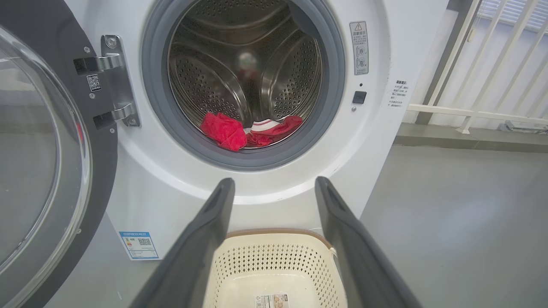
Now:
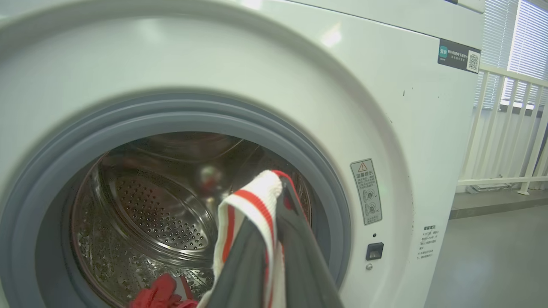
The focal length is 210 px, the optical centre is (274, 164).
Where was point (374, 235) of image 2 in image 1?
[360, 84]
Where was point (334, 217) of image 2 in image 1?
[338, 64]
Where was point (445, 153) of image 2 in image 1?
[418, 25]
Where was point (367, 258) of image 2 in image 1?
[353, 102]
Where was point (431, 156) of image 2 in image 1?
[408, 26]
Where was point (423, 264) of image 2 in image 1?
[392, 111]
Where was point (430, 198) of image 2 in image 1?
[403, 58]
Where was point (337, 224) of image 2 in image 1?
[340, 69]
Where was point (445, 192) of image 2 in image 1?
[415, 55]
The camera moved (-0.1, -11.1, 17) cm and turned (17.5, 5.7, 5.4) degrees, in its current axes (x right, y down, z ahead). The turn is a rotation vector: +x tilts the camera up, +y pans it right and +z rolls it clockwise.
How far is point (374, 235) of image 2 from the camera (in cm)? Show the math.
In image 1: (360, 84)
Lens distortion: small
Without the rotation = (360, 84) rotated by (-17.5, -5.7, -5.4) degrees = (327, 147)
Disparity in y = 147 - 235 = -88 px
Pixels from centre = 147 - 164 = -17 px
Depth = (focal length · move down - pixels from centre · move ahead) / disparity = (210 · (-11.1) - (-17) · 17) / (-88) = (-2331 - (-289)) / (-88) = -2042 / (-88) = 23.2 cm
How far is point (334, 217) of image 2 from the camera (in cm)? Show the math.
In image 1: (338, 64)
Lens distortion: small
Without the rotation = (338, 64) rotated by (-17.5, -5.7, -5.4) degrees = (305, 132)
Disparity in y = 132 - 217 = -85 px
Pixels from centre = 132 - 164 = -32 px
Depth = (focal length · move down - pixels from centre · move ahead) / disparity = (210 · (-11.1) - (-32) · 17) / (-85) = (-2331 - (-544)) / (-85) = -1787 / (-85) = 21.0 cm
